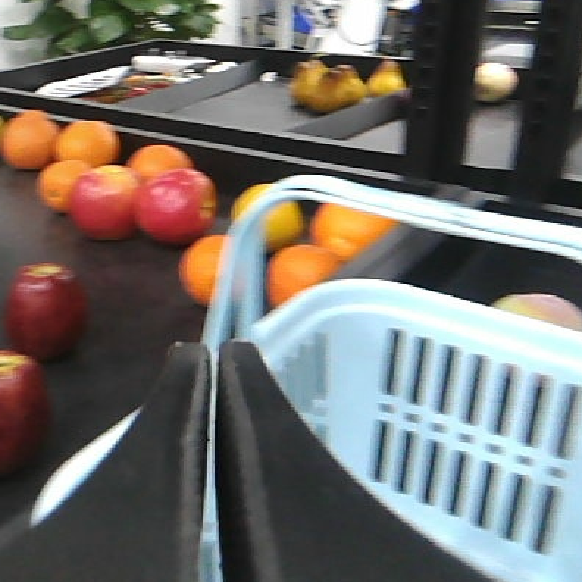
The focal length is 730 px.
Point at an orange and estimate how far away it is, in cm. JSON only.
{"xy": [56, 180], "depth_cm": 97.8}
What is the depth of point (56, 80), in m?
1.800
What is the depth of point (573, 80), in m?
0.797
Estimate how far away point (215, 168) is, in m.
1.060
